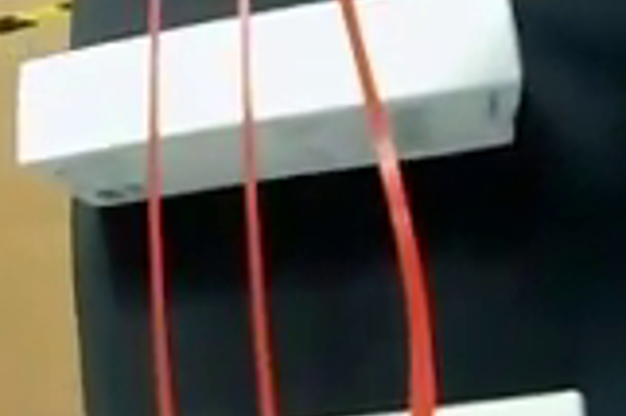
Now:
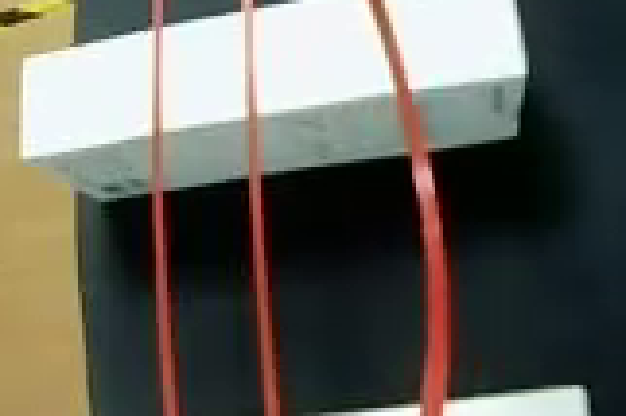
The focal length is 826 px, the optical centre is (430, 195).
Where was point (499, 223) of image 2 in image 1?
[495, 229]
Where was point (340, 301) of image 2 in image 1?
[336, 307]
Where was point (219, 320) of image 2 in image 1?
[214, 325]
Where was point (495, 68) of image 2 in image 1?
[490, 74]
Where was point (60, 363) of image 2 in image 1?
[55, 369]
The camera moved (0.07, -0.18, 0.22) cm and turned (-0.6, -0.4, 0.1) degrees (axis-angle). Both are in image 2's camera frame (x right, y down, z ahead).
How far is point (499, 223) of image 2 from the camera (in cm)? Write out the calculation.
In image 1: (495, 229)
Lens distortion: small
With the camera's turn undone = (495, 229) rotated by (0.6, 0.4, -0.1) degrees = (501, 220)
Parallax in y = 220 − 223 = -3 px, too small to triangulate
Depth ≈ 50.5 cm
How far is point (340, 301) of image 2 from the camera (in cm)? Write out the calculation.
In image 1: (336, 307)
Lens distortion: small
With the camera's turn undone = (336, 307) rotated by (0.6, 0.4, -0.1) degrees = (342, 298)
Parallax in y = 298 − 301 = -3 px, too small to triangulate
Depth ≈ 50.0 cm
